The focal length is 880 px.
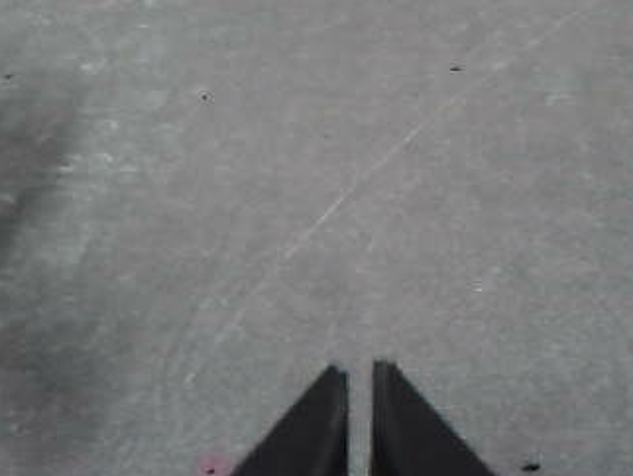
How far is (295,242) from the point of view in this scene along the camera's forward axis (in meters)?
0.33

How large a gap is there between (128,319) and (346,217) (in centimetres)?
9.3

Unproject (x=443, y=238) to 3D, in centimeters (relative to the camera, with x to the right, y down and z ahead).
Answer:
(4.8, 0.0, 33.4)

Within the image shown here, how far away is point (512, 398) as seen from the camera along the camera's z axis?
0.891ft

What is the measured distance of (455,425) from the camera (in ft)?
0.87

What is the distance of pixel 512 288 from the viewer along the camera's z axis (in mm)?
310

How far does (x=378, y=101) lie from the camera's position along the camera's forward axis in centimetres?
41.8

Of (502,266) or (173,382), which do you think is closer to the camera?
(173,382)

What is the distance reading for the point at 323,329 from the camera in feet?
0.98

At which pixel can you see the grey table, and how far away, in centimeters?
(498, 148), 38.2 centimeters

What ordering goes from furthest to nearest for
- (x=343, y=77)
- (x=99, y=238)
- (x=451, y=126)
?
(x=343, y=77)
(x=451, y=126)
(x=99, y=238)

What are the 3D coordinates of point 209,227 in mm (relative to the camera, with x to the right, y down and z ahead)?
(-41, -4, 344)

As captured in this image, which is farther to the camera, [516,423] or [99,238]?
[99,238]

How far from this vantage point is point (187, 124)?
1.324ft

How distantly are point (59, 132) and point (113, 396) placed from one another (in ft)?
0.54

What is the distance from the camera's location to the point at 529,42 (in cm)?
46.5

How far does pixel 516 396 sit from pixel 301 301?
8.0 centimetres

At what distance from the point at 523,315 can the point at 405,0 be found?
270 millimetres
